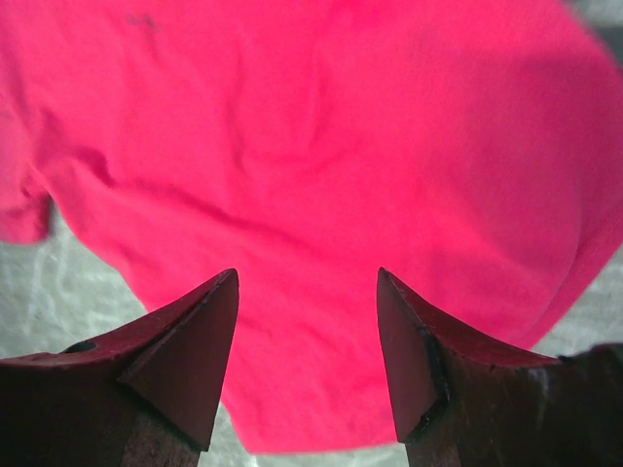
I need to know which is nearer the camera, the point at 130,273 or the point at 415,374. The point at 415,374
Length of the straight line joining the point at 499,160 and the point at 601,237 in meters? 0.07 m
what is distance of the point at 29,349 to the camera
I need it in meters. 0.42 m
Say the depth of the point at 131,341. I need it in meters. 0.08 m
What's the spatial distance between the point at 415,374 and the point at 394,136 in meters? 0.19 m
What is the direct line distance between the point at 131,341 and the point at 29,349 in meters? 0.45 m
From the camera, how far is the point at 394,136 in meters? 0.25 m
